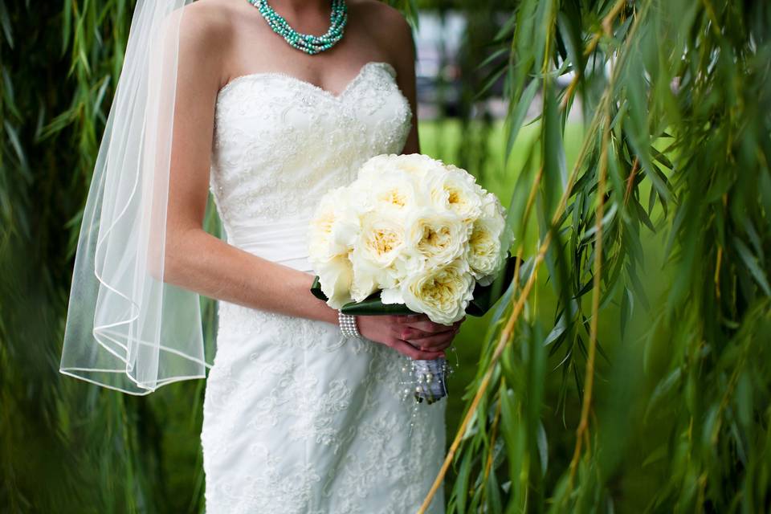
The longest visible dimension of the strapless bodice is thirty-five centimetres.
